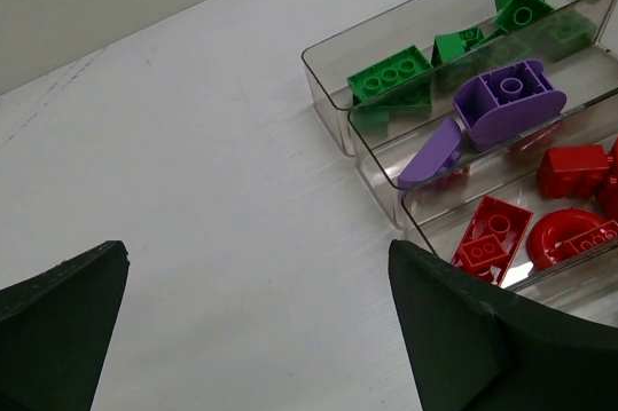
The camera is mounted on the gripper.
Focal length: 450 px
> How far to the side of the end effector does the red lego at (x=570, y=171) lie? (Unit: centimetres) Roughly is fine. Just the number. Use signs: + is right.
+20
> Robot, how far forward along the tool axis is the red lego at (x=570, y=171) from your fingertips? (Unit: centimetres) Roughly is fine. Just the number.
11
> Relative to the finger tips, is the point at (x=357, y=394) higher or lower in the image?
lower
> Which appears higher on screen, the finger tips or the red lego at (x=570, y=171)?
the red lego at (x=570, y=171)
